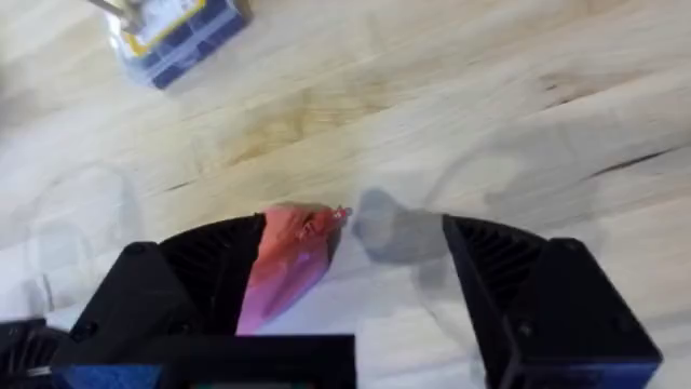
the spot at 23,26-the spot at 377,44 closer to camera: the spot at 377,44
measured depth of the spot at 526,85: 316 mm
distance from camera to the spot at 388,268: 346 mm
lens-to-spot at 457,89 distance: 332 mm
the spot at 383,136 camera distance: 350 mm
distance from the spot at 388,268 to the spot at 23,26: 543 mm
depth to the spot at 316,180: 368 mm
